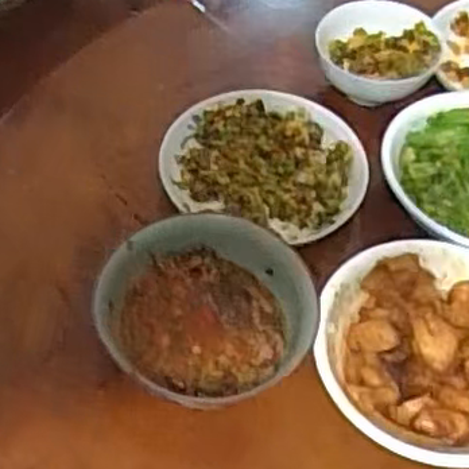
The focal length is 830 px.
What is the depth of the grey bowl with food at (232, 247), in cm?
62.9
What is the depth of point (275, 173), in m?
0.729
